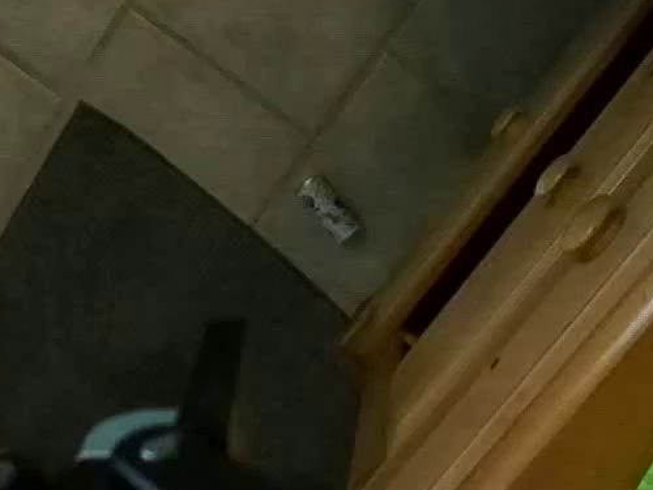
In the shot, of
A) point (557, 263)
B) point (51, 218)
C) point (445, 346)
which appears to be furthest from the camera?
point (51, 218)

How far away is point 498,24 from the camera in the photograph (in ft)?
4.291

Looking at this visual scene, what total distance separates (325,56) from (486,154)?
324 millimetres

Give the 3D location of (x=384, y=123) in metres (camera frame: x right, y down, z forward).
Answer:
(0.083, -0.174, 1.364)

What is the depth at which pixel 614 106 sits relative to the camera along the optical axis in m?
0.872

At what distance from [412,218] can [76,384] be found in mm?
610

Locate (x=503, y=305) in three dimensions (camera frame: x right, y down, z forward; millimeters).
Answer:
(131, 44, 707)

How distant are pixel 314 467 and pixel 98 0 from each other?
780 mm

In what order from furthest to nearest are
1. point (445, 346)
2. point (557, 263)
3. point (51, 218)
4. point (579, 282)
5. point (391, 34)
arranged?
point (51, 218) > point (391, 34) > point (445, 346) > point (557, 263) > point (579, 282)

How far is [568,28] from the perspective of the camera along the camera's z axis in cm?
129.7

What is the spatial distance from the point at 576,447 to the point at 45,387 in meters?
1.254

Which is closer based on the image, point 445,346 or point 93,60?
point 445,346

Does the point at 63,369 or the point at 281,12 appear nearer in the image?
the point at 281,12

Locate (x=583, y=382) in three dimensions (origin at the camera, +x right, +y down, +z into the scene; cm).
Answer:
(12.1, 6.5, 45.3)

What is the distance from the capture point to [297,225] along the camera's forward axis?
1421 millimetres

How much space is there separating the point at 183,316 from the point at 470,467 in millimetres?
1031

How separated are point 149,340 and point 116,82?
0.402 metres

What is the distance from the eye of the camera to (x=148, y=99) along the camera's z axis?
55.50 inches

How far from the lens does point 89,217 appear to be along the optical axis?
1472mm

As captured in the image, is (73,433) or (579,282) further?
(73,433)

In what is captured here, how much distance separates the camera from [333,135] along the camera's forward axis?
1.379 m

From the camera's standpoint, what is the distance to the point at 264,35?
1.358 meters

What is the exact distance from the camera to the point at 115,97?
4.649ft
